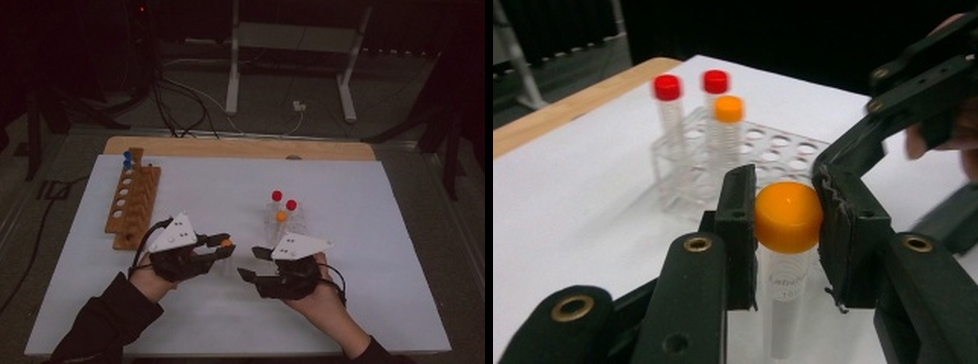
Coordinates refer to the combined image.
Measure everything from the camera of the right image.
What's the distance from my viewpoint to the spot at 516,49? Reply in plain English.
The depth of the spot at 516,49 is 149.5 centimeters.
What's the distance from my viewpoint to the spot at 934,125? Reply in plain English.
The depth of the spot at 934,125 is 16.2 centimeters.
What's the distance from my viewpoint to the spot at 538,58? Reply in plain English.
The depth of the spot at 538,58 is 205.7 centimeters.
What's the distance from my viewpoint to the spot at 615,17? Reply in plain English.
The depth of the spot at 615,17 is 240.6 centimeters.
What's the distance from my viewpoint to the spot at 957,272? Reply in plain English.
The depth of the spot at 957,272 is 5.8 centimeters.
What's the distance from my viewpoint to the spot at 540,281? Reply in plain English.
The depth of the spot at 540,281 is 26.0 centimeters.
